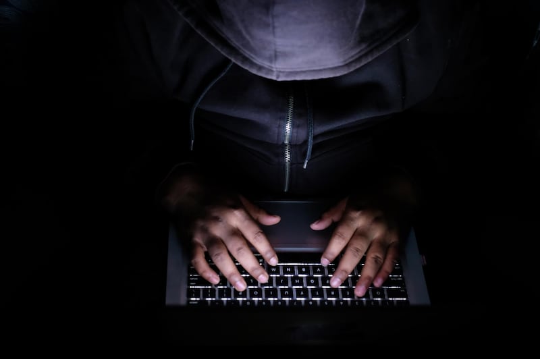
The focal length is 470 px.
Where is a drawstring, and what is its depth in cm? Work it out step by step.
Position in the image: (199, 102)
Edges: (190, 149), (231, 61)
Apparent size = √((231 − 190)² + (149 − 61)²) = 97 px
Physical size ≈ 13.8 cm
Distance from the camera = focal length × physical size / apparent size = 470 × 13.8 / 97 = 66.9 cm
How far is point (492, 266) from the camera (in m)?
0.644
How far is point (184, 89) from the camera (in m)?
0.656
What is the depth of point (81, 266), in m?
0.632
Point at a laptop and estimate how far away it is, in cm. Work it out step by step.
Position in the image: (295, 270)
Edges: (167, 270), (422, 270)
Apparent size = 422 − 167 = 255 px
Physical size ≈ 33.4 cm
Distance from the camera = focal length × physical size / apparent size = 470 × 33.4 / 255 = 61.6 cm
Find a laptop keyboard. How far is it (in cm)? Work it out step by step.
Position in the image: (297, 287)
Edges: (190, 285), (406, 289)
Apparent size = √((406 − 190)² + (289 − 285)²) = 216 px
Physical size ≈ 28.0 cm
Distance from the camera = focal length × physical size / apparent size = 470 × 28.0 / 216 = 60.9 cm
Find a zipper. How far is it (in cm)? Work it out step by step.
Position in the image: (288, 140)
Edges: (285, 191), (290, 92)
Apparent size = √((290 − 285)² + (191 − 92)²) = 99 px
Physical size ≈ 13.7 cm
Distance from the camera = focal length × physical size / apparent size = 470 × 13.7 / 99 = 65.0 cm
